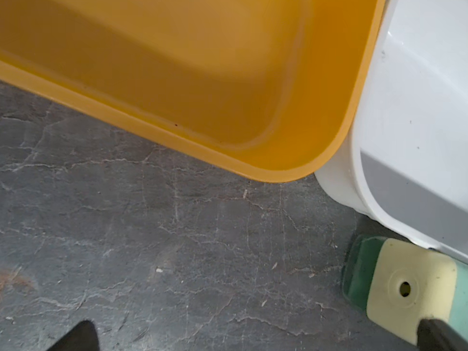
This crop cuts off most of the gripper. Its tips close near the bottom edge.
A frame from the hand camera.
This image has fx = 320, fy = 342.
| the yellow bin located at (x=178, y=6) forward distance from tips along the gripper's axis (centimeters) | 15.3 |
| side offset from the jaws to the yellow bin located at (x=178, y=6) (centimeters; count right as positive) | -4.6 |
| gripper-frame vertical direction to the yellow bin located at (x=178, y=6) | up |
